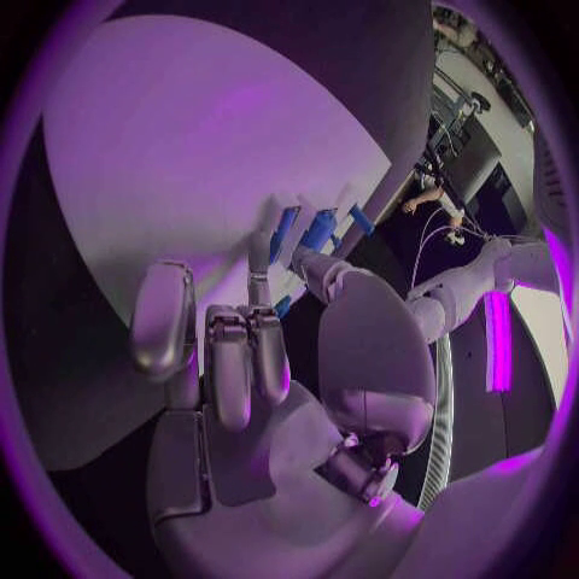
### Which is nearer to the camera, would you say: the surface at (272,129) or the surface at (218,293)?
The surface at (272,129) sits closer.

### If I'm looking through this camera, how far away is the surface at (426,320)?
Looks like 24.6 cm.

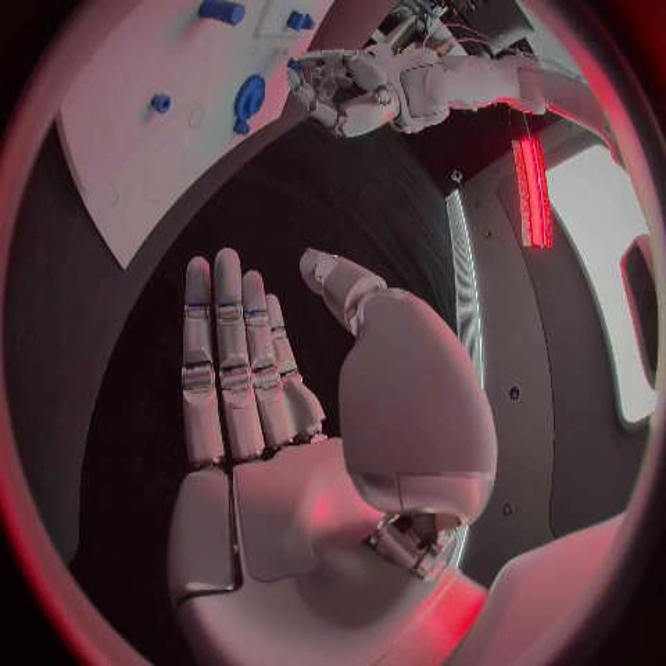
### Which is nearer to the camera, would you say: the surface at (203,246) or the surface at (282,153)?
The surface at (203,246) sits closer.

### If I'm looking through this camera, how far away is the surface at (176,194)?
Looks like 17.3 cm.

